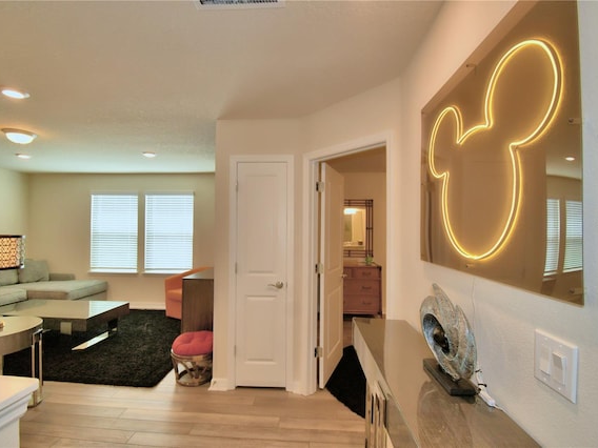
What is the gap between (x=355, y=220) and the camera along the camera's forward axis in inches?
195

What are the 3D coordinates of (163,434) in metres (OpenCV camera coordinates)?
(-0.94, 1.46, 2.02)

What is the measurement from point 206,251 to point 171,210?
1003 millimetres

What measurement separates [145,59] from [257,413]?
101 inches

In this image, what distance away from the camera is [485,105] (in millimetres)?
894

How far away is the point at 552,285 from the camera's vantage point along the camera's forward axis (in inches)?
25.5

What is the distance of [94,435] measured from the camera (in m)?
2.02

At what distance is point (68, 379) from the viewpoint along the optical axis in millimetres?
2764

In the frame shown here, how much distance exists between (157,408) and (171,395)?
18 cm

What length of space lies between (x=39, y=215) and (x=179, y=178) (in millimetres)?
2682

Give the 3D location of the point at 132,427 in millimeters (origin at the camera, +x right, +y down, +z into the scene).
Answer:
(-1202, 1467, 2101)

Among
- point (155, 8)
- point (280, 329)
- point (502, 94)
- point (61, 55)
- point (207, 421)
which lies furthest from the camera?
point (280, 329)

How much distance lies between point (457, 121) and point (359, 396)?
2.31m

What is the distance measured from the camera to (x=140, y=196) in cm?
533

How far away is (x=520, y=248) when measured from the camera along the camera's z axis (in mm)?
750

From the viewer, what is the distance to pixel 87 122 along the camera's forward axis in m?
2.74

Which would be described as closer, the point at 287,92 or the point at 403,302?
the point at 403,302

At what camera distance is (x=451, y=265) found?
1107 millimetres

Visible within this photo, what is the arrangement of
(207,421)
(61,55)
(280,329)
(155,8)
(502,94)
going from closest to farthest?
(502,94), (155,8), (61,55), (207,421), (280,329)

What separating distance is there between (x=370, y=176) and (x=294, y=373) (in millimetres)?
3469

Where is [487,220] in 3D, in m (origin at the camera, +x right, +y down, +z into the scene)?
(0.57, -0.01, 0.88)

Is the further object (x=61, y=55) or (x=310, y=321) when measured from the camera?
(x=310, y=321)
